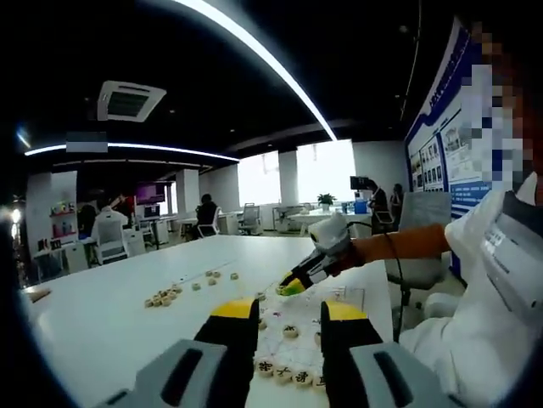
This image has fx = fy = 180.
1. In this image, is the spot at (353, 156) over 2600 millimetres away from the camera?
Yes
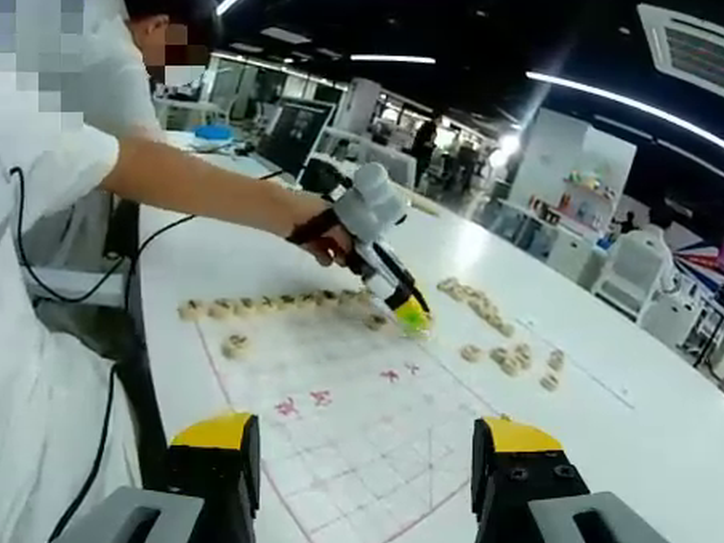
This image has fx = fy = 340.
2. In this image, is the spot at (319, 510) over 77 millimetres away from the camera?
Yes
